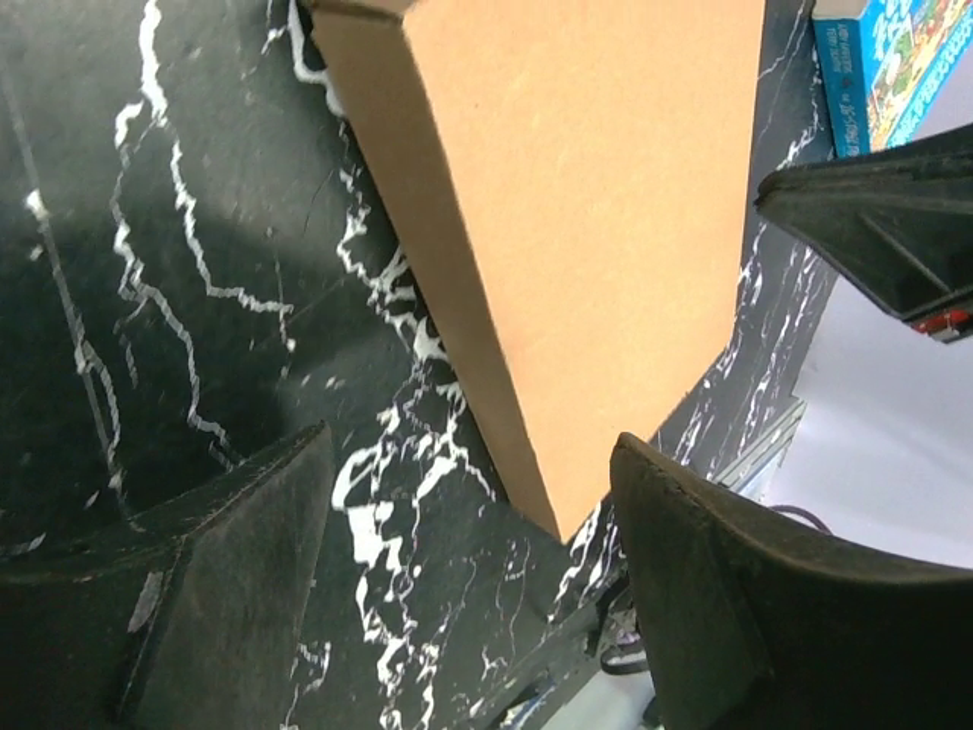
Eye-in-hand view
the box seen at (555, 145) approach depth from the fingertips: 4 cm
the box horizontal side vs hand: right
